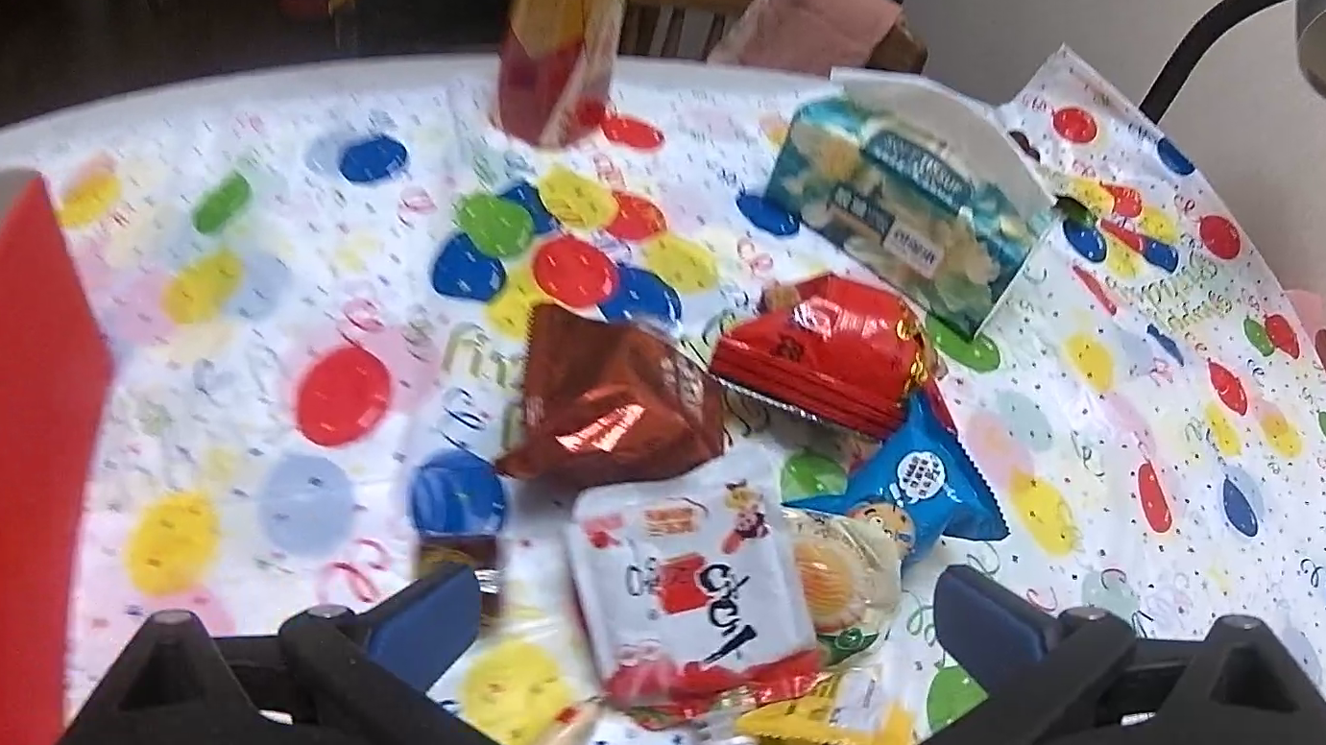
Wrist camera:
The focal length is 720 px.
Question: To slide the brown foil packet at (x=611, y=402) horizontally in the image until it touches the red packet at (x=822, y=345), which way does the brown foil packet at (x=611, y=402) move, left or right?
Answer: right

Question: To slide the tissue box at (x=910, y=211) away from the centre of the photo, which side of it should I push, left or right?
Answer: left

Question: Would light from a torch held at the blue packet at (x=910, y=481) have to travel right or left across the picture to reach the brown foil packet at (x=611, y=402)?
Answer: left

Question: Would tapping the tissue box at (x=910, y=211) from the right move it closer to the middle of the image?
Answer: yes

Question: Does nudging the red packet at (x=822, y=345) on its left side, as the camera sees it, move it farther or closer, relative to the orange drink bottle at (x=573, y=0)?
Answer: farther

